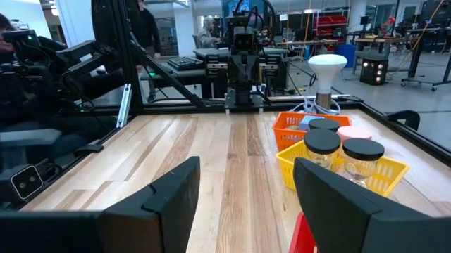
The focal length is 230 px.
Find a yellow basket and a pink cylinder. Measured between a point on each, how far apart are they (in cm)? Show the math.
Yellow basket: pixel (392, 169), depth ~ 32.8 cm
Pink cylinder: pixel (349, 132), depth ~ 32.6 cm
Offset across the image ~ 8.3 cm
Depth offset = 32.8 - 32.6 = 0.2 cm
Total distance = sqrt(offset across the image**2 + depth offset**2) = sqrt(8.3**2 + 0.2**2) = 8.3 cm
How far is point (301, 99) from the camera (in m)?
0.772
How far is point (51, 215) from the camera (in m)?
0.035
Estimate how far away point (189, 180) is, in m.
0.083
